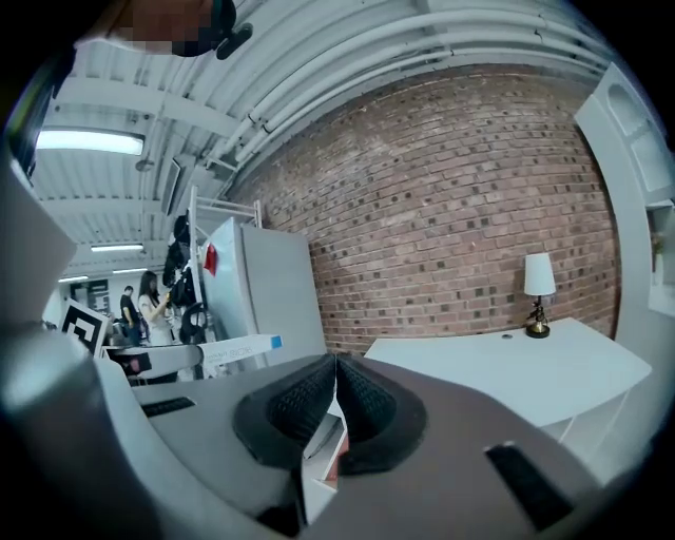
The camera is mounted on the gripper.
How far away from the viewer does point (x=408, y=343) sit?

Approximately 817 millimeters.

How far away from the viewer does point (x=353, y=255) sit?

Approximately 1008 millimeters.

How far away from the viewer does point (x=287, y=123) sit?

Approximately 996 millimeters.

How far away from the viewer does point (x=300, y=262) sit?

Approximately 999 millimeters.

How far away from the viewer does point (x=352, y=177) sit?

Approximately 970 millimeters.

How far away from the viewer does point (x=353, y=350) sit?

Approximately 1051 millimeters.

